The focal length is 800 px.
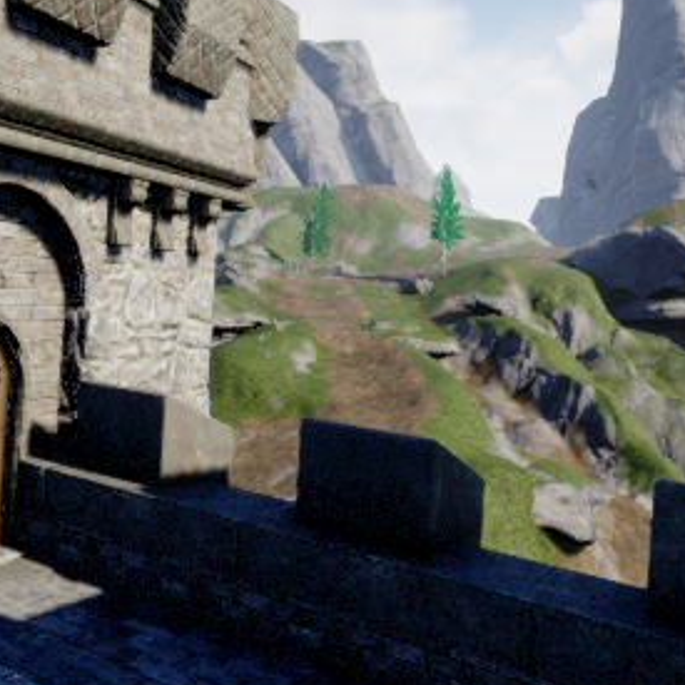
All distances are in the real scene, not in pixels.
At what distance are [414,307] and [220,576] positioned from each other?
66.3m

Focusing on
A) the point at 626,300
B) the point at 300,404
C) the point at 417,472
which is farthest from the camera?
the point at 626,300

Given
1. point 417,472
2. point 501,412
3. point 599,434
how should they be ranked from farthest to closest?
1. point 501,412
2. point 599,434
3. point 417,472

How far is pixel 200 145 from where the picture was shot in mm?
10815

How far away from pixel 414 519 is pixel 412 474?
371 millimetres

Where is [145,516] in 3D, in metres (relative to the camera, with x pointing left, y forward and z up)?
(2.01, 8.04, -1.73)

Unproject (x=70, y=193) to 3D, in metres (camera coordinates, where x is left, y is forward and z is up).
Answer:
(3.23, 9.06, 1.78)

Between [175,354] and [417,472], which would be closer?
[417,472]

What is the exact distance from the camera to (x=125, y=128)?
9.15 metres

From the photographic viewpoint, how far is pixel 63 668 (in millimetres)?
6596

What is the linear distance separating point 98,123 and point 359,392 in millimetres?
41102

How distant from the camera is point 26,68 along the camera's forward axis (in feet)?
24.6

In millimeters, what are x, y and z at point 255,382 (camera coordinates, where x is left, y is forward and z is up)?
(5515, 48590, -2278)

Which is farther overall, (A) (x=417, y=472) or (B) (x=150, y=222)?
(B) (x=150, y=222)

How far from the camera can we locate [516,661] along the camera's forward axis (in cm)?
624

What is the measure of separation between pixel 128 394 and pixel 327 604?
10.2 feet

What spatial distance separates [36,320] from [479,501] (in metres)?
5.38

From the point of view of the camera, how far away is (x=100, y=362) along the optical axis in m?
9.62

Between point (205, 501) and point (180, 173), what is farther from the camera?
point (180, 173)

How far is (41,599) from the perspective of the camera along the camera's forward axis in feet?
25.9

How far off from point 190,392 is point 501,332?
2048 inches

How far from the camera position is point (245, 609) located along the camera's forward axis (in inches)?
294

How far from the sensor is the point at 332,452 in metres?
7.27
